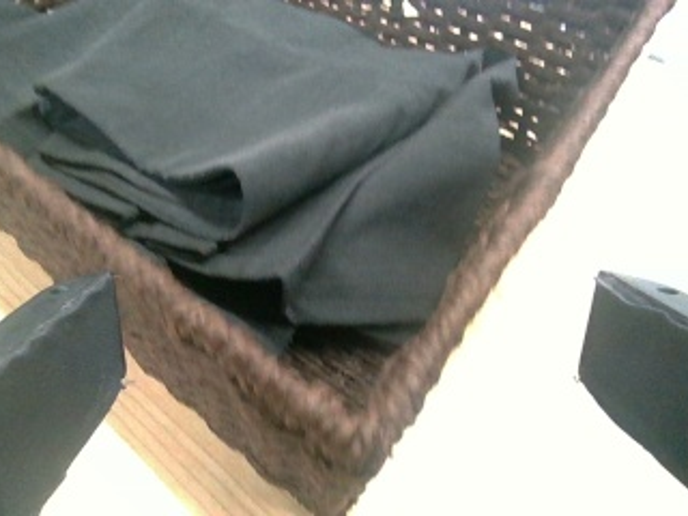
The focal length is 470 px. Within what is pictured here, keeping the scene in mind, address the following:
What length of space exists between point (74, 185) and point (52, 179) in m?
0.017

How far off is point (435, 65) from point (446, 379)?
17.4 centimetres

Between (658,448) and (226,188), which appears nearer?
(658,448)

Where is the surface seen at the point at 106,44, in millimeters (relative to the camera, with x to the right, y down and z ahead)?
(-146, -132, 275)

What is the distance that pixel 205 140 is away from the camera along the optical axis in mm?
258

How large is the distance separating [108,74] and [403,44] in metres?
0.191

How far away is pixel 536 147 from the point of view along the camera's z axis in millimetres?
313

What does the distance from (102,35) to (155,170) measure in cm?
12.1

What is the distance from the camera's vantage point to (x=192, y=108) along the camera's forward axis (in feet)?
0.892

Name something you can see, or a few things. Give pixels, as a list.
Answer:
- cloth [263,130]

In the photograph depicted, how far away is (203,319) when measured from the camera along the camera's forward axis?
11.1 cm

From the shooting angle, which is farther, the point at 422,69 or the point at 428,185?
the point at 422,69

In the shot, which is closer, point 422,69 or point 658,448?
point 658,448

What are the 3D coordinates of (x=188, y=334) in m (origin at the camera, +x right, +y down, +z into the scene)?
(-0.040, 0.020, 0.117)

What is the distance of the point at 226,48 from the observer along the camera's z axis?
297 mm

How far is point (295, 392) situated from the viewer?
0.101 m

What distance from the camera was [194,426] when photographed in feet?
0.690

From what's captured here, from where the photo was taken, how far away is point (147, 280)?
0.118m
